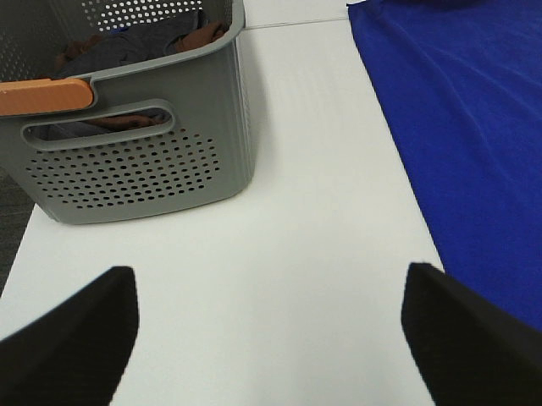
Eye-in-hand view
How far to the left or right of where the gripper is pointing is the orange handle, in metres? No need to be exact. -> 0.16m left.
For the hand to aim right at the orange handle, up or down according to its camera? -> Up.
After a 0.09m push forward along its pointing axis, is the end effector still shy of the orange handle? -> Yes.
